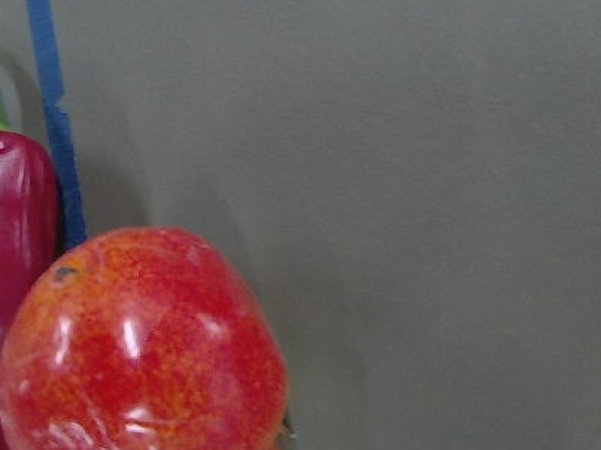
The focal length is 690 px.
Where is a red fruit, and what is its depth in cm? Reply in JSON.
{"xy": [142, 385], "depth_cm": 16.2}
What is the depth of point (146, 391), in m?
0.162
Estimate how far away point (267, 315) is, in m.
0.229
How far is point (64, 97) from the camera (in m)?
0.257
